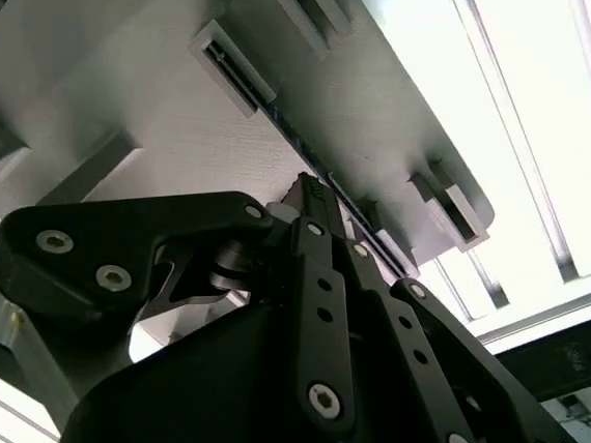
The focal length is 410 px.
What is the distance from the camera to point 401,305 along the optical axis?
4.11 inches

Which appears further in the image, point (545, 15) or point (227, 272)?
point (545, 15)

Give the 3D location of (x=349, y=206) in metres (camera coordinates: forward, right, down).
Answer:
(0.184, 0.024, -0.007)

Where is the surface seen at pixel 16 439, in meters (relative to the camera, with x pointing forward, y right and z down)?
(0.336, -0.237, 0.186)

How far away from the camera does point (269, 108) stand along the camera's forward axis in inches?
6.58

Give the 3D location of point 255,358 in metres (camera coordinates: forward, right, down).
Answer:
(0.076, -0.007, 0.026)

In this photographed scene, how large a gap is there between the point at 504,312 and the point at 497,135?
11.8cm

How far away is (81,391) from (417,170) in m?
0.170

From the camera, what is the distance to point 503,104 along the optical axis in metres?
0.185

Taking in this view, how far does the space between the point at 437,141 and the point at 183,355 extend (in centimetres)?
15.9

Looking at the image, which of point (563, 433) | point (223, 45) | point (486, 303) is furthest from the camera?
point (486, 303)

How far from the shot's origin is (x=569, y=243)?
8.82 inches

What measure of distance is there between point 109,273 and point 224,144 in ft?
0.409

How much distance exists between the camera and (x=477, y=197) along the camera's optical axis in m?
0.206

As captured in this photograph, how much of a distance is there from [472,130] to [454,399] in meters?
0.145

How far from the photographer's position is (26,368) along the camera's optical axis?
0.249 ft

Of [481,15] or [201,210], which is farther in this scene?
[481,15]

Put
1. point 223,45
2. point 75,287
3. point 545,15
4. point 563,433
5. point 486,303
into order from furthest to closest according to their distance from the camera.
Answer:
point 486,303 → point 545,15 → point 223,45 → point 563,433 → point 75,287

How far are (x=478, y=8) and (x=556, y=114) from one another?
0.062m

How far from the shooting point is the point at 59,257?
0.073m

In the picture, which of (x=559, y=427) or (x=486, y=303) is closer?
(x=559, y=427)

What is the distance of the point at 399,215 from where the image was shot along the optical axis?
0.210m

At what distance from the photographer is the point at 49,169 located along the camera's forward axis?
199mm
